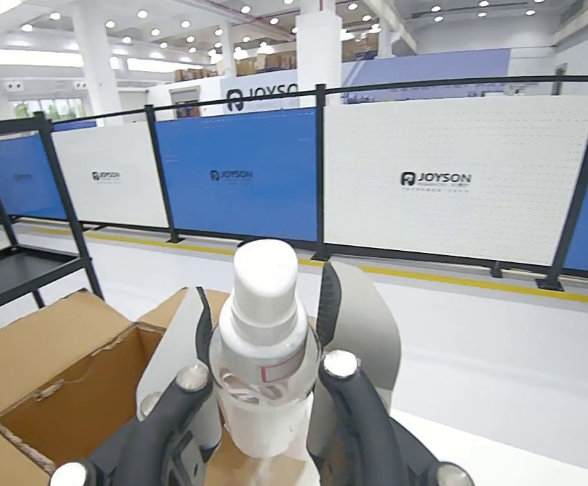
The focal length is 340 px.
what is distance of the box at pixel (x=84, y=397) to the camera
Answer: 43 cm.
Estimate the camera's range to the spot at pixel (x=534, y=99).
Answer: 189 cm.
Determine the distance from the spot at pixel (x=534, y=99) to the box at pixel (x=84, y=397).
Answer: 236 cm.
